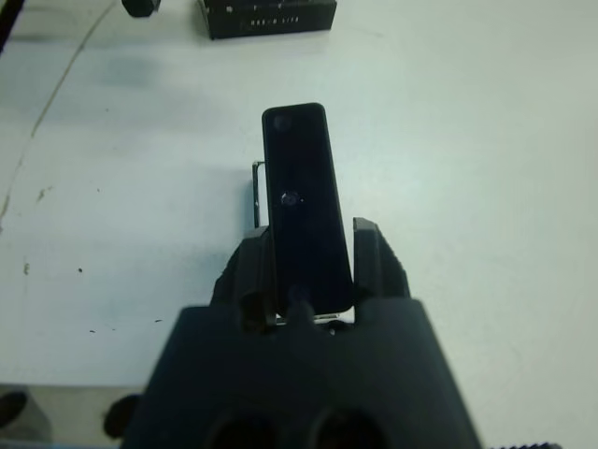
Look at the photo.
**How far does the camera sit from point 61,199? [cm] Tell me briefly.**
It's 19 centimeters away.

**How far does the camera sit from point 128,328? [cm] Tell me briefly.**
It's 17 centimeters away.

**How far does the camera sit from the lid seen at 272,17? [cm] Tell me briefly.**
It's 24 centimeters away.

**How far does the camera sit from point 460,267? [cm] Tell me briefly.**
It's 23 centimeters away.

